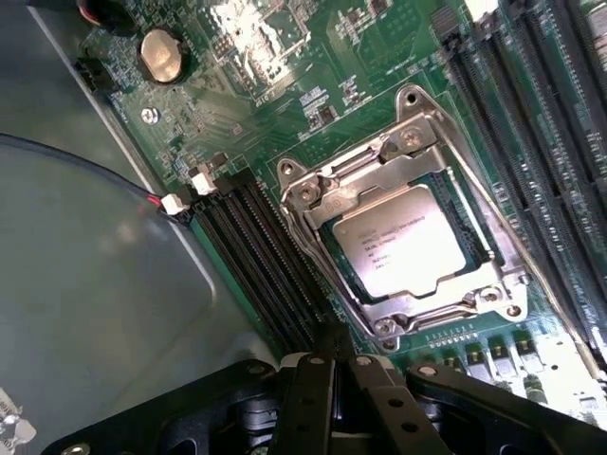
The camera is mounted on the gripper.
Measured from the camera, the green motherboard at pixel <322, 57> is 0.14 m away.
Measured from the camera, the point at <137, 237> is 0.17 m away.
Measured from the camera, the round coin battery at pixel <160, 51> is 0.15 m away.
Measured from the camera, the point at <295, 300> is 0.18 m away.
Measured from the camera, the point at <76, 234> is 0.14 m away.
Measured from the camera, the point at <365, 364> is 0.11 m away.
